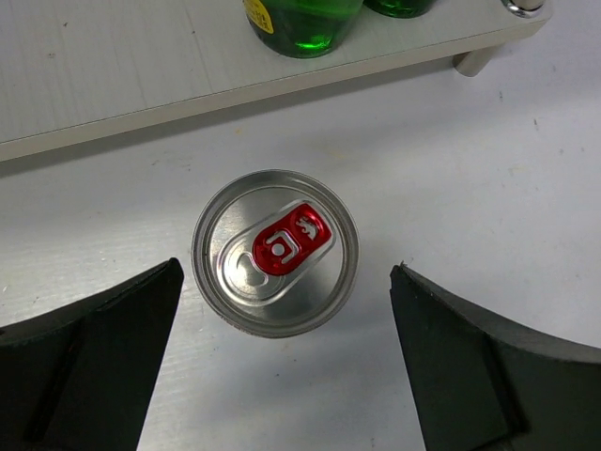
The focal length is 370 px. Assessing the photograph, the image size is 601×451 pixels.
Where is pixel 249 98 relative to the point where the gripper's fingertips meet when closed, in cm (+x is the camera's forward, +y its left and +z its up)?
(6.1, 2.3, 9.2)

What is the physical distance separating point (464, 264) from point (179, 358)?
7.93 inches

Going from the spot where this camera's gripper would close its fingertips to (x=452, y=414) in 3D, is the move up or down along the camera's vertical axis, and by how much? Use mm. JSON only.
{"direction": "down", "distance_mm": 28}

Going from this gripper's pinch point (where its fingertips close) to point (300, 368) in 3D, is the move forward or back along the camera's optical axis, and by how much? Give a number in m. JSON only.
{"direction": "forward", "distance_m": 0.082}

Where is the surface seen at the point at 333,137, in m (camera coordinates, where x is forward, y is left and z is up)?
(0.270, -0.026, 0.066)

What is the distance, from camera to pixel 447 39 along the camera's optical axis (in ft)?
0.736

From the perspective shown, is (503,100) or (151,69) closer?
(151,69)

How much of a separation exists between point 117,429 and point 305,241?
7.4cm

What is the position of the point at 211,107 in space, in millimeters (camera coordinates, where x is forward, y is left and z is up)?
(207, 49, 68)

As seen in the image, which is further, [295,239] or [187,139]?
[187,139]

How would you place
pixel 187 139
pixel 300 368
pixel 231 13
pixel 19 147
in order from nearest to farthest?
pixel 19 147 < pixel 231 13 < pixel 300 368 < pixel 187 139

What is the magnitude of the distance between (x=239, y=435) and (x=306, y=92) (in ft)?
0.777

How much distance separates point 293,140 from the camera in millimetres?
266

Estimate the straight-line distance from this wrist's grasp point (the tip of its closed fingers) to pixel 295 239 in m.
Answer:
0.039

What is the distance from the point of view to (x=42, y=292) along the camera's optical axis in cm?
22.3

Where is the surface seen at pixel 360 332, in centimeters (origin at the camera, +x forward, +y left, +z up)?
(24.1, -4.0, -6.8)

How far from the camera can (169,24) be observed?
0.203 metres

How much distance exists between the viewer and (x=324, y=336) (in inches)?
9.36

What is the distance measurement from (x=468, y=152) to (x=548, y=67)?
119mm

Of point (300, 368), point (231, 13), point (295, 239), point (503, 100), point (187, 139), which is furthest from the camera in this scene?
point (503, 100)

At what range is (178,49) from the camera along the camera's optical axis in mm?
200

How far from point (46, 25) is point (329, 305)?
8.30 inches

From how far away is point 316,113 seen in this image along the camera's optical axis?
0.273 m

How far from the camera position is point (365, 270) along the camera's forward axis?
25.1 centimetres

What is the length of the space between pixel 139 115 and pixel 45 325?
13.9 centimetres

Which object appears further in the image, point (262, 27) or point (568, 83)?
point (568, 83)

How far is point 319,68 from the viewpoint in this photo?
0.209 meters
